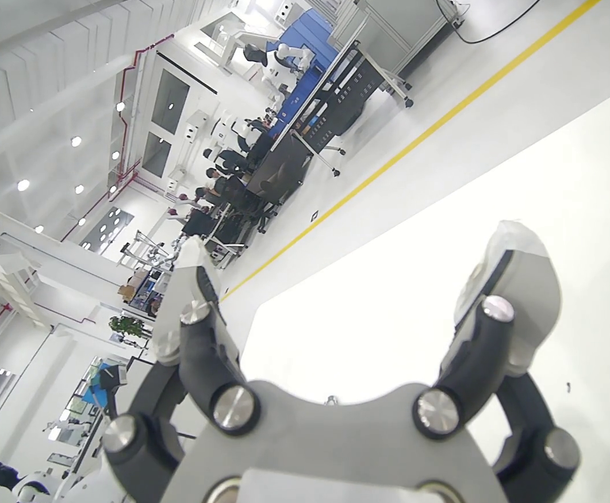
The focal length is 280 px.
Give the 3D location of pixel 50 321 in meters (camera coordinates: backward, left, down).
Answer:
(-5.397, 4.908, 1.353)

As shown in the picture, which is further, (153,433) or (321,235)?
(321,235)

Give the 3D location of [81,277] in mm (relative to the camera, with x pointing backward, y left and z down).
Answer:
(-5165, 4121, 489)

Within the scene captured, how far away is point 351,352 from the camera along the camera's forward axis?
45.5 cm

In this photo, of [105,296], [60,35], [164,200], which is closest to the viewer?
[60,35]

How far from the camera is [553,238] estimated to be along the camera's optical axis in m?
0.26

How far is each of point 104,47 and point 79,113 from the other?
4.719 feet

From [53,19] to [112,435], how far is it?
5017 millimetres

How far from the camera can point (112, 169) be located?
20.170 ft

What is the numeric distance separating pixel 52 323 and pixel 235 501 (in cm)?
735.1

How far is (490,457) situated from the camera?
0.785ft

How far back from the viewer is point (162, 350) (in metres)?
0.09

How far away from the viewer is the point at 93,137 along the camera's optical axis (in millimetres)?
4868

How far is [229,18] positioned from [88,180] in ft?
14.36

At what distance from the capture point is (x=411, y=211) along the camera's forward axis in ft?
5.36

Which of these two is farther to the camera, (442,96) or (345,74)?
(345,74)

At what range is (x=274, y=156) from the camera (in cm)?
439.0

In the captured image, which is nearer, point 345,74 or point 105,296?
point 345,74

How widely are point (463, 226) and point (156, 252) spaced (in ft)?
22.03

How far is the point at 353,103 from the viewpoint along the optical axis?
2.59 meters

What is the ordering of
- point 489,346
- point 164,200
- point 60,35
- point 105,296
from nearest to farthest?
point 489,346
point 60,35
point 105,296
point 164,200

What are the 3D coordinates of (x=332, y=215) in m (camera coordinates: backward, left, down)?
(-2.642, -0.267, -0.349)

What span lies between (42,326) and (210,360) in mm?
7311
